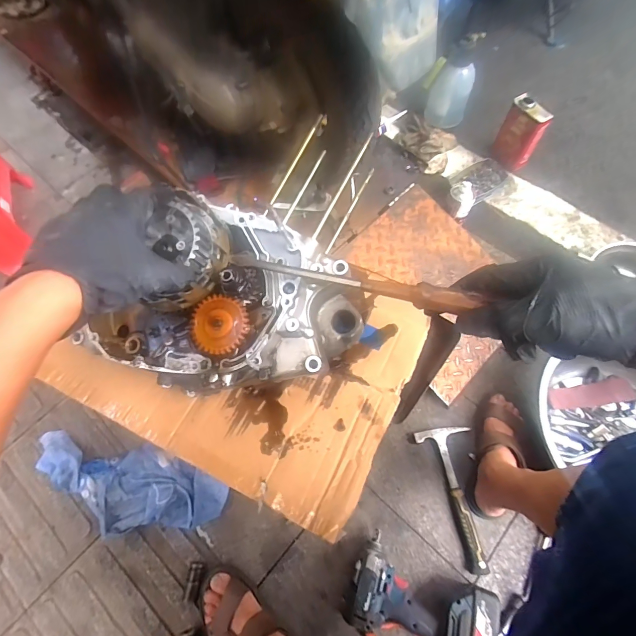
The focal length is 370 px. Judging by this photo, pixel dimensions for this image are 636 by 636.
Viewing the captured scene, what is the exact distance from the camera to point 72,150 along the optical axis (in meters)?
1.201

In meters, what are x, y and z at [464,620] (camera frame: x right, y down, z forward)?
(0.245, 0.504, 0.625)

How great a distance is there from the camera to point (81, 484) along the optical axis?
2.464 ft

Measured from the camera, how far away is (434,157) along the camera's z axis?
1194mm

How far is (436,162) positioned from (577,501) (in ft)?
3.470

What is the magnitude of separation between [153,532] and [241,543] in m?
0.180

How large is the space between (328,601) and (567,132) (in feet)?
4.957

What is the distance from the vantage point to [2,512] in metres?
0.744

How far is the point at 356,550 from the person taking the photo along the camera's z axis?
0.741m

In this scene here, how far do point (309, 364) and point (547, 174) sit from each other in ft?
4.270

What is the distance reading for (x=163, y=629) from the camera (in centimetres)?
68.0

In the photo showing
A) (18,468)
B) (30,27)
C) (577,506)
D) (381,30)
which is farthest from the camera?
(30,27)

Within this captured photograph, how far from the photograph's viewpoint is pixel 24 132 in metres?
1.213

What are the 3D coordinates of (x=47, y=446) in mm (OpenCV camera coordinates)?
(-572, 272, 793)

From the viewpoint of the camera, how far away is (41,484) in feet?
2.539

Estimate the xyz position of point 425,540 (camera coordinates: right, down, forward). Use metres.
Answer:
(0.213, 0.442, 0.743)

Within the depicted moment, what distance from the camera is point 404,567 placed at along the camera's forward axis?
72.6 cm

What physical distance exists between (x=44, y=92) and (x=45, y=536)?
4.501 feet

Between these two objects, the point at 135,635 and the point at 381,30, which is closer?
the point at 381,30

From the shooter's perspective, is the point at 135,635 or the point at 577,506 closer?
the point at 577,506

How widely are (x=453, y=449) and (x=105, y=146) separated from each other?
137.6 cm

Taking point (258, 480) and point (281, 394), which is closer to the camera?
point (258, 480)

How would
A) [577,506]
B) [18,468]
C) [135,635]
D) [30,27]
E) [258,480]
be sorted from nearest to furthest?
[577,506]
[258,480]
[135,635]
[18,468]
[30,27]
